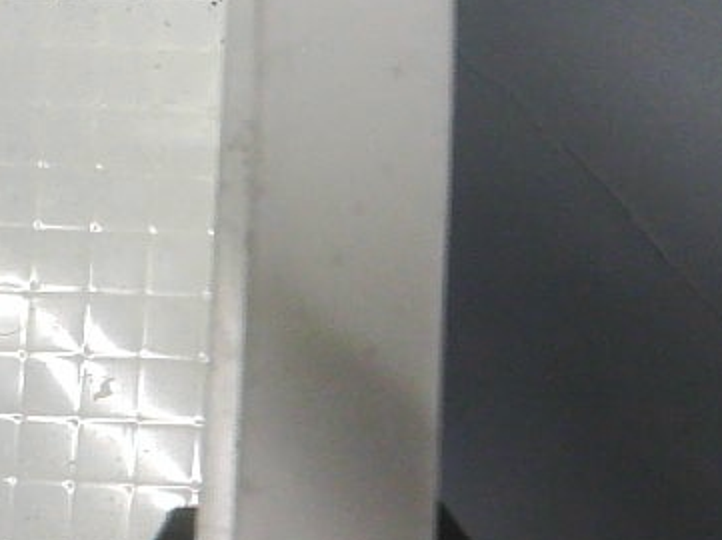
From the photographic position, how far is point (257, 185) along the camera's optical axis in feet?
0.268

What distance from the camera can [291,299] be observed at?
0.261 feet

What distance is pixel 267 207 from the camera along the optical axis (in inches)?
3.20

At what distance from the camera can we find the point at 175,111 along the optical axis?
0.375m

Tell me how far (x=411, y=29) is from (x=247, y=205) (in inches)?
0.79

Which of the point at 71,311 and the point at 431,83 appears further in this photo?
the point at 71,311

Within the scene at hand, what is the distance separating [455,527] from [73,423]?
0.264 m

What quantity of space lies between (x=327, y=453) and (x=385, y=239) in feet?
0.059

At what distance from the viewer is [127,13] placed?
0.379 meters

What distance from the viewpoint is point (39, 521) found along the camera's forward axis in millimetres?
339

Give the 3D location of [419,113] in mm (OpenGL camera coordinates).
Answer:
(5, 13, -82)

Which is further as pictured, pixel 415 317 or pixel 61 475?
pixel 61 475

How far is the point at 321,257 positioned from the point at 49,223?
288 mm

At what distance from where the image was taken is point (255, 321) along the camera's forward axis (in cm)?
7.9

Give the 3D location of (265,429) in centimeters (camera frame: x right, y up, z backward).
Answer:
(-0.7, -1.2, -7.6)

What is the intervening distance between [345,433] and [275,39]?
33 millimetres

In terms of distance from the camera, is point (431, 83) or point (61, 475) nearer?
point (431, 83)

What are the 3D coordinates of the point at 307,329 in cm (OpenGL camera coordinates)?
(-0.4, -0.5, -7.9)

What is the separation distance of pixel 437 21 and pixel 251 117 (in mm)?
17

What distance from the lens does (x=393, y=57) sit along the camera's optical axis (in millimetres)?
83

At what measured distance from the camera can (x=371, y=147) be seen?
0.269 feet
